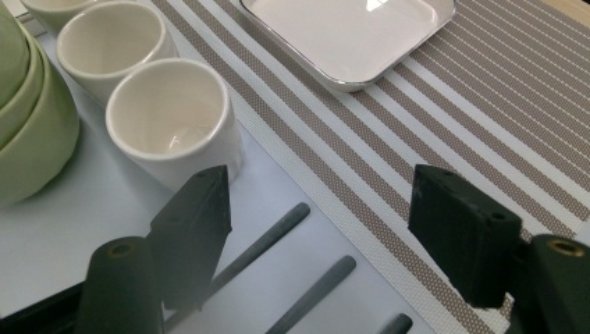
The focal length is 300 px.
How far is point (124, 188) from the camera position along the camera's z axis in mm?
209

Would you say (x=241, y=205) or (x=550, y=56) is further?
(x=550, y=56)

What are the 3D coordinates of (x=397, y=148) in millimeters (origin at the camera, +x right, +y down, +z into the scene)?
(76, -13, 223)

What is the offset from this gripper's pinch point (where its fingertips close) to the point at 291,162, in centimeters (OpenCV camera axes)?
(-1.1, -0.9, 10.6)

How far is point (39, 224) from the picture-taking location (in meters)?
0.20

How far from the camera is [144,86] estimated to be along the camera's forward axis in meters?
0.17

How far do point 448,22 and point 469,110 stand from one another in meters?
0.10

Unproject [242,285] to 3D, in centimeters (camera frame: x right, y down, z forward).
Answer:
(-3.2, 7.3, 18.5)

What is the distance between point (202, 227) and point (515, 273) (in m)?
0.07

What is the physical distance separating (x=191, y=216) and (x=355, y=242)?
0.470ft

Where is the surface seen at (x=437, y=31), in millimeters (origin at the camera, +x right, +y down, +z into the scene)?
(129, -122, 271)

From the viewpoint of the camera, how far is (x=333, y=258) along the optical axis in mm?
192

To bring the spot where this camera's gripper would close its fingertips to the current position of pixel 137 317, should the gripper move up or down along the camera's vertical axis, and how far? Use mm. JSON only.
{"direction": "down", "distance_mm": 18}

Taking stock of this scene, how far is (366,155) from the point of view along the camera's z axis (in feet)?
0.72

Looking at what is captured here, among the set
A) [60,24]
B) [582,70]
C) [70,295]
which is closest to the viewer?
[70,295]

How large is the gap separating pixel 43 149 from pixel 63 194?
0.155ft

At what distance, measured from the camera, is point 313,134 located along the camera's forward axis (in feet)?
0.74

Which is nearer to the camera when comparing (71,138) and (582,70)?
(71,138)

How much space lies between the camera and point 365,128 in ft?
0.75

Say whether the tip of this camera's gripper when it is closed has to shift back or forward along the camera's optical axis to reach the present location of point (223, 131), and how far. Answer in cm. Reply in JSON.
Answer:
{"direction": "forward", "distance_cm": 4.2}

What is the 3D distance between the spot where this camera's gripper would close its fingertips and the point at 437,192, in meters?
0.04

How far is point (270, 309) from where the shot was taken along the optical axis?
0.589ft

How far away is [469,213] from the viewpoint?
7.3cm

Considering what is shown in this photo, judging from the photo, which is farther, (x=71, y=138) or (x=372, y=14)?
(x=372, y=14)

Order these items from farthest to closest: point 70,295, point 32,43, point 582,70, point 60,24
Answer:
1. point 582,70
2. point 60,24
3. point 32,43
4. point 70,295

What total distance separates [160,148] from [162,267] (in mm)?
154

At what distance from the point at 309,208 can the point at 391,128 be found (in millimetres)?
89
